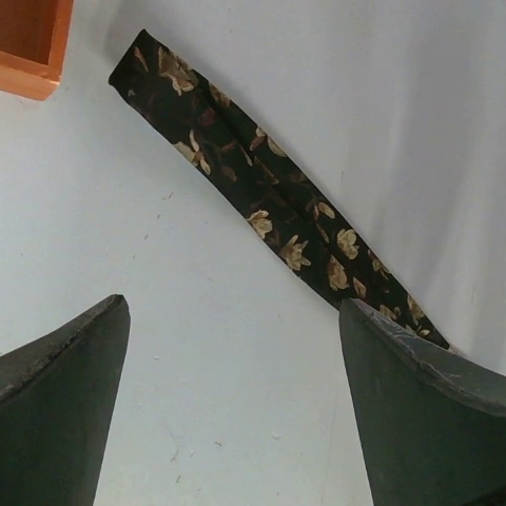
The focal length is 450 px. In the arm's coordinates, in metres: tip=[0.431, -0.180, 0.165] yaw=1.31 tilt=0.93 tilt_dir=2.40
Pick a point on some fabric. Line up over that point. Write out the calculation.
Fabric: pixel (190, 111)
Spot straight below the gripper: (99, 263)
Error right in the image: about 0.042 m
Error up in the image: about 0.089 m
Image right, in the arm's axes = (cos(yaw), sin(yaw)) = (cos(1.31), sin(1.31)) = (0.258, 0.966)
Image up, in the arm's axes = (-sin(yaw), cos(yaw)) = (-0.966, 0.258)
Move = error right * image right + error up * image up = 0.042 * (0.258, 0.966) + 0.089 * (-0.966, 0.258) = (-0.075, 0.064) m
New position = tip + move = (0.431, -0.180) + (-0.075, 0.064) = (0.356, -0.116) m
Distance to move = sqrt((-0.075)^2 + 0.064^2) = 0.099 m
Already lined up (within 0.02 m)? 0.099 >= 0.02, so no
